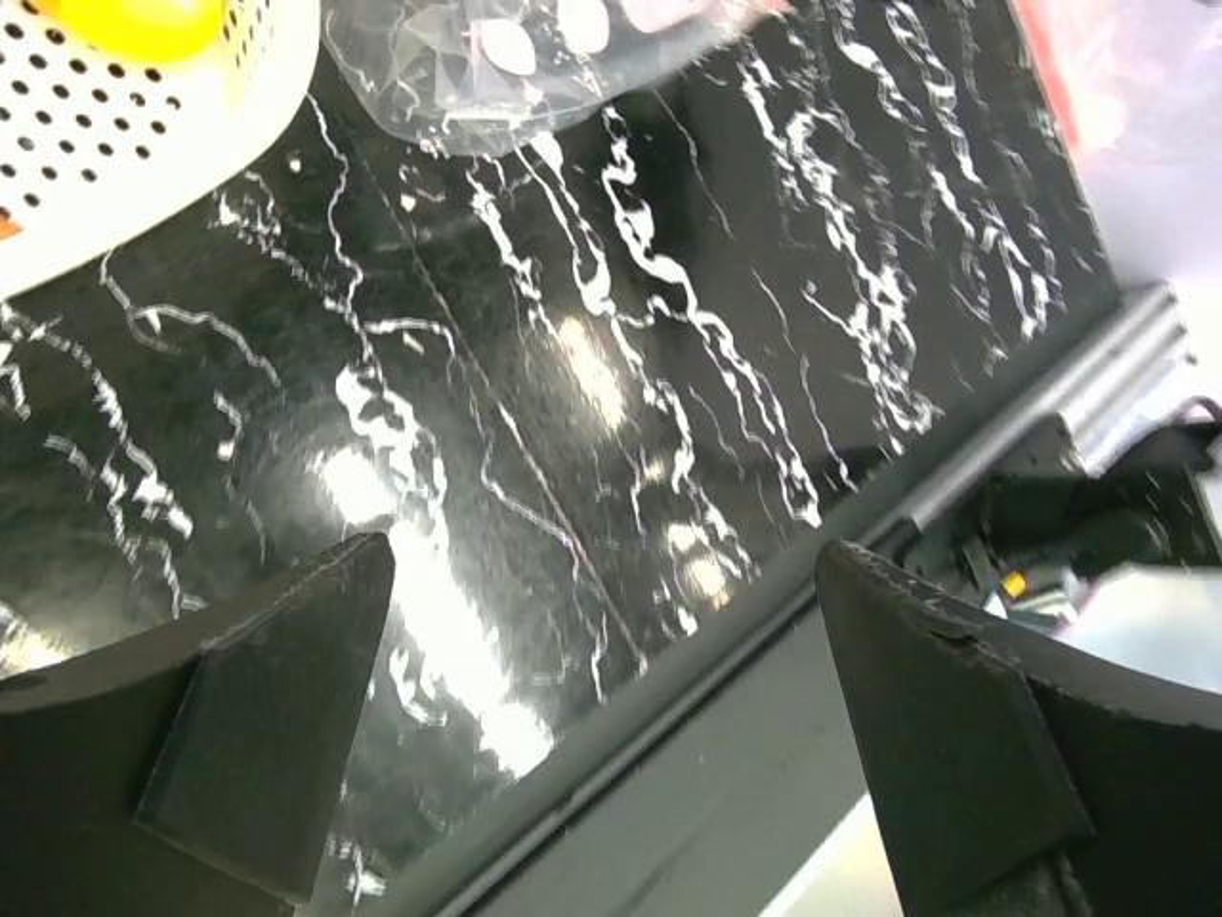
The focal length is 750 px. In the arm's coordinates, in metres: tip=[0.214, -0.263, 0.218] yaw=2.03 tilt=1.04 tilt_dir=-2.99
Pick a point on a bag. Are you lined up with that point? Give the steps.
Bag: pixel (516, 58)
Spot straight below the gripper: (389, 545)
Gap right in the image ≈ 0.023 m
Gap up in the image ≈ 0.192 m
Image right, in the arm's axes = (cos(yaw), sin(yaw)) = (cos(2.03), sin(2.03)) = (-0.443, 0.896)
Image up, in the arm's axes = (-sin(yaw), cos(yaw)) = (-0.896, -0.443)
Move = gap right × image right + gap up × image up = 0.023 × (-0.443, 0.896) + 0.192 × (-0.896, -0.443) = (-0.182, -0.064) m
Goal = tip + move = (0.214, -0.263) + (-0.182, -0.064) = (0.032, -0.327) m
Length of the move = √((-0.182)² + (-0.064)²) = 0.193 m
Lined up (within 0.02 m)? 0.193 ≥ 0.02, so no
